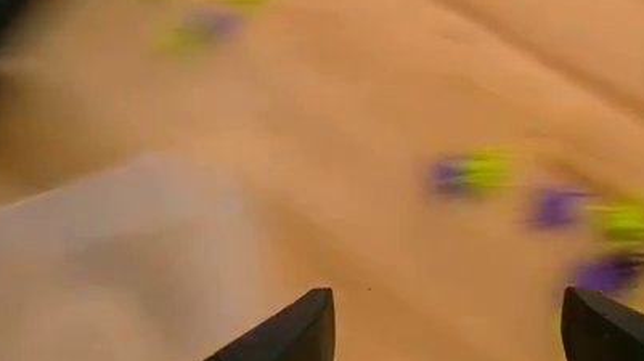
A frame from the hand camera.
The z-distance from the camera to the spot at pixel (114, 281) is 35.0 cm.
The segment joining the spot at pixel (586, 257) and the spot at pixel (400, 143) has a length of 11.5 cm.
Between the spot at pixel (439, 209) and the spot at pixel (275, 321), the one closer to the camera is the spot at pixel (275, 321).
The straight-line distance between the spot at pixel (275, 321) and the spot at pixel (114, 281) is 29.3 cm.
Along the camera's viewing axis, the spot at pixel (400, 143) is 28.7 cm out.
Of the spot at pixel (612, 291) and the spot at pixel (350, 300), the camera is farther from the spot at pixel (350, 300).
The distance between the camera and the spot at pixel (586, 257) comes out to 22.5 cm.
